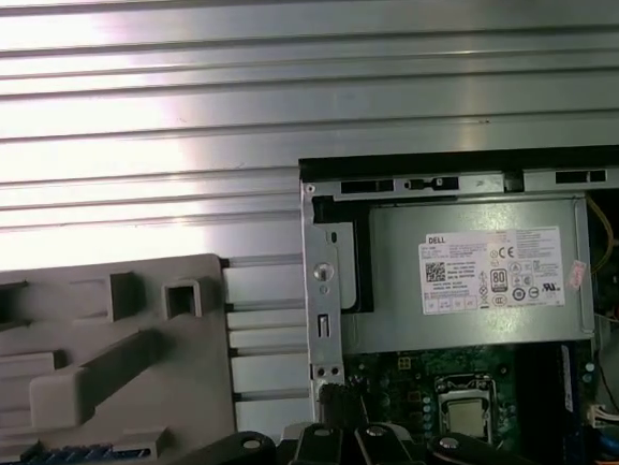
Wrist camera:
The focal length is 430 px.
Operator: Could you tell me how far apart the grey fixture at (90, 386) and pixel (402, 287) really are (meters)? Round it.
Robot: 0.19 m.
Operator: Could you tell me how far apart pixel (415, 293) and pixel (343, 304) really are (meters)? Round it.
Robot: 0.04 m.
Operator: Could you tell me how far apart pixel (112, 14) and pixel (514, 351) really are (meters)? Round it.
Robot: 0.47 m.
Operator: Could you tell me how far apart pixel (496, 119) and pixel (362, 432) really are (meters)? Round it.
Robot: 0.35 m.
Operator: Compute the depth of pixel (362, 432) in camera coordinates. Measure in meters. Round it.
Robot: 0.11 m.
